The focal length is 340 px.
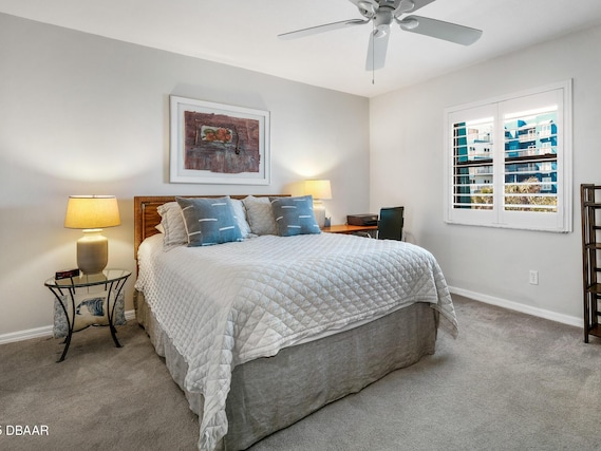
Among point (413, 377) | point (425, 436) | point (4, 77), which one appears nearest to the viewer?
point (425, 436)

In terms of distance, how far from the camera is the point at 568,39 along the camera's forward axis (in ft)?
9.85

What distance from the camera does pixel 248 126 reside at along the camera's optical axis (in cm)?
381

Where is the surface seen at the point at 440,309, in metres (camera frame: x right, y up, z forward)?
(1.00, -0.60, 2.43)

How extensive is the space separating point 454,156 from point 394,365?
2697 mm

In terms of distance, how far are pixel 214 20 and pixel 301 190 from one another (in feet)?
6.93

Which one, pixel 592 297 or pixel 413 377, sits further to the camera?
pixel 592 297

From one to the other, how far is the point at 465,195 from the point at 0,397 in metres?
4.26

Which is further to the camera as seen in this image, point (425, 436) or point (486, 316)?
point (486, 316)

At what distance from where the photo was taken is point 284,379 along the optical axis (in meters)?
1.71

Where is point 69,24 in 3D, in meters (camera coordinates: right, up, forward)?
(-1.93, 1.67, 2.84)

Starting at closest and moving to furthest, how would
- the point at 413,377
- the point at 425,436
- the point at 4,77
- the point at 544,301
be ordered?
the point at 425,436, the point at 413,377, the point at 4,77, the point at 544,301

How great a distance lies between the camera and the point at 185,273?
2.09 m

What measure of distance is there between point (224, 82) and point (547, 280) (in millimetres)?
3797

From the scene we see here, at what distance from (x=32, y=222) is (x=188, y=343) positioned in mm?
2020

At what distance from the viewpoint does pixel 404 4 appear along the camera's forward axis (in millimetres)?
1987

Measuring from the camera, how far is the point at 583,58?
2.92 metres

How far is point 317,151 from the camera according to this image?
4476 mm

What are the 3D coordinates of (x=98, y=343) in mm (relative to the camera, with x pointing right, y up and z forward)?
(-1591, -932, 2689)

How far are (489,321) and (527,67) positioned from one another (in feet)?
8.04

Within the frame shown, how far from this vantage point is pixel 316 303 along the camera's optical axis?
71.5 inches

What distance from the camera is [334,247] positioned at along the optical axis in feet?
8.09

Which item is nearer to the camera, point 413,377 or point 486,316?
point 413,377
